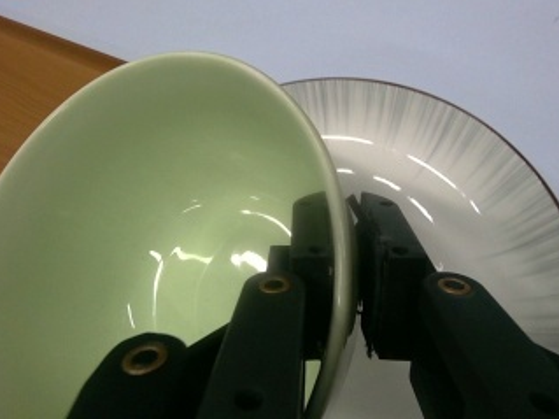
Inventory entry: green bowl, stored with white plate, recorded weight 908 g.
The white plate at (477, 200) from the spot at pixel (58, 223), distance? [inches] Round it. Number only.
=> 7
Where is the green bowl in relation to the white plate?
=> The green bowl is to the left of the white plate and partly in front of it.
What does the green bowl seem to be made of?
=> Glazed ceramic
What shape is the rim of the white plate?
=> The rim of the white plate is round.
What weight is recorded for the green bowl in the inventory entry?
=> The recorded weight of the green bowl is 908 g.
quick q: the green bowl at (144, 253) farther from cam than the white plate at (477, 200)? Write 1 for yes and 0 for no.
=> 1
